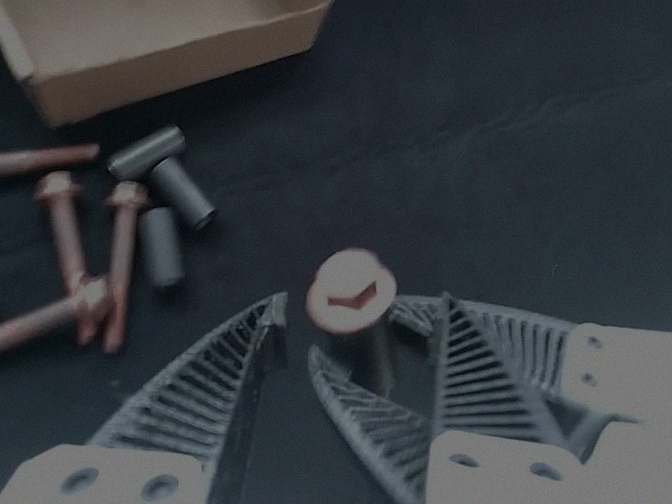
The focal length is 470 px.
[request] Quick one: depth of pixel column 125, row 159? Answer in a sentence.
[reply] The depth is 22.8 cm.
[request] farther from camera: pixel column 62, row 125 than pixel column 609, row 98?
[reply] No.
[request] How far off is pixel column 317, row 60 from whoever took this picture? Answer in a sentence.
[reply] That's 29.8 cm.
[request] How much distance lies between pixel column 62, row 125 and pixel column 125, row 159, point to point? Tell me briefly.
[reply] roughly 4.0 cm
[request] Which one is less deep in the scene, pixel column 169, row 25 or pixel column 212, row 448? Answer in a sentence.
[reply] Pixel column 212, row 448 is in front.
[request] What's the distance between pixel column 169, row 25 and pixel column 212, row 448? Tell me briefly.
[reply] Somewhere around 25.8 cm.
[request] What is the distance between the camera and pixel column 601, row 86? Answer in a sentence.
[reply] I'd estimate 36.9 cm.
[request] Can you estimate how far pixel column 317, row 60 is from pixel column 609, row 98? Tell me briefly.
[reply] About 23.4 cm, straight-line.
